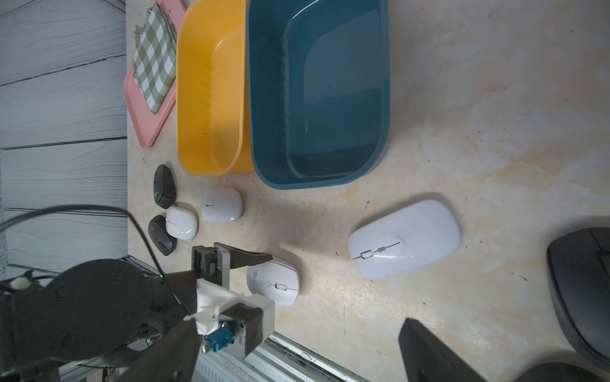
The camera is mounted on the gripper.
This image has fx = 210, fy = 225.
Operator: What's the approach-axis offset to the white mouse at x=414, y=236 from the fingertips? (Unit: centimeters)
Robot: 11.3 centimetres.
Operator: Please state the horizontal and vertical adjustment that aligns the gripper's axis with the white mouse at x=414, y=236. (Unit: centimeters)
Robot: 11.1 centimetres to the right / 3.6 centimetres down.
